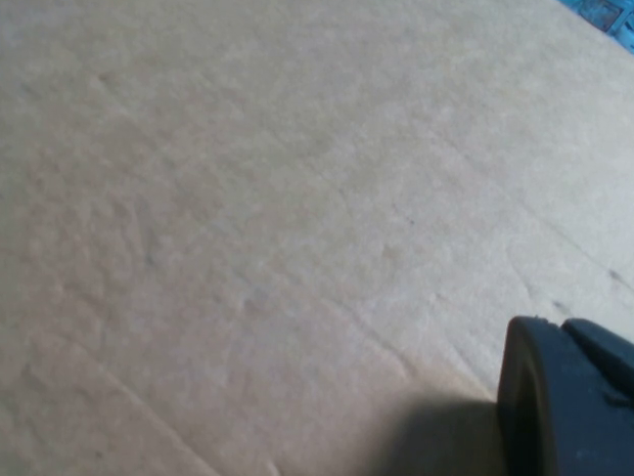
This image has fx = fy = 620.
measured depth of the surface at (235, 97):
250 millimeters
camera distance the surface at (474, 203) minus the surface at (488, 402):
56 millimeters
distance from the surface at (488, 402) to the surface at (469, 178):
102 millimeters
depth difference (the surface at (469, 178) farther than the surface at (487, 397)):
63 millimeters
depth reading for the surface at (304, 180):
235 millimeters
